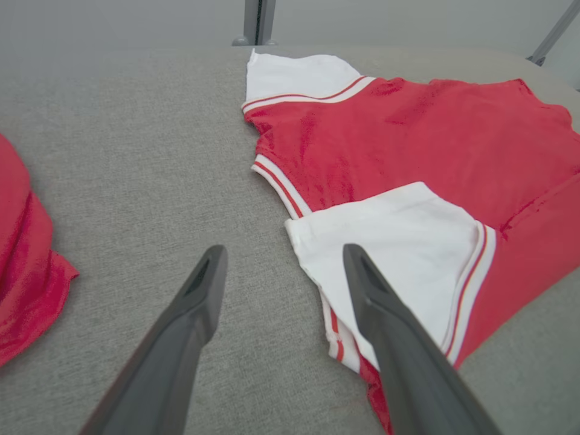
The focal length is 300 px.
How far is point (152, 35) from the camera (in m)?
0.56
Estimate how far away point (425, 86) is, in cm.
33.2
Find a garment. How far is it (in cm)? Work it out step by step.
Location: (366, 135)
Edge pixels: (265, 54), (562, 276)
Apparent size = √((562 - 265)² + (276 - 54)²) = 371 px
Actual size ≈ 36.2 cm
Depth = focal length × actual size / apparent size = 300 × 36.2 / 371 = 29.3 cm
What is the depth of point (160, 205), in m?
0.19
